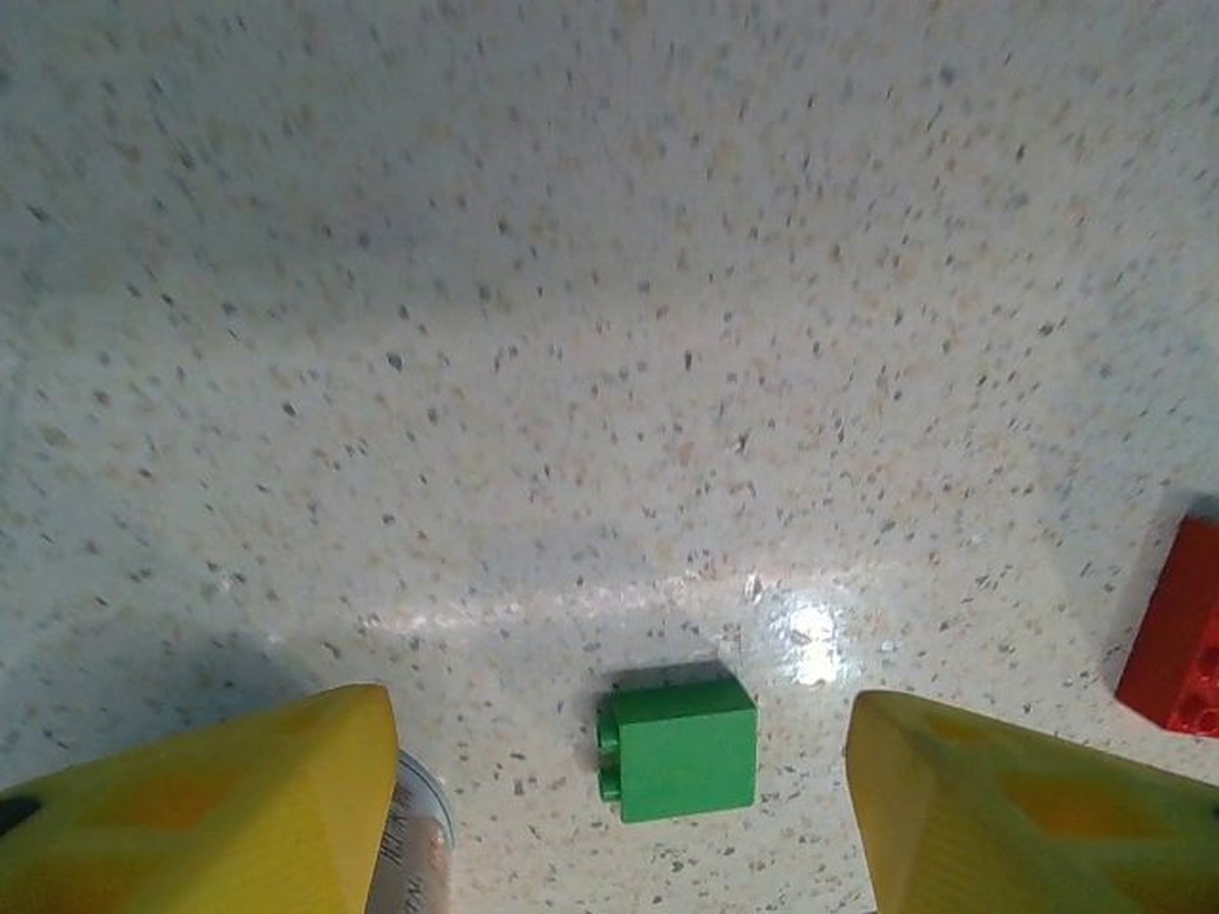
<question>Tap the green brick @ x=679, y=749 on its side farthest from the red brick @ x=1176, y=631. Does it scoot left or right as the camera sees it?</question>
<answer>right</answer>
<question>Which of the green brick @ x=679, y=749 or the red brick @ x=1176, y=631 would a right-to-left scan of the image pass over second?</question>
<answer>the green brick</answer>
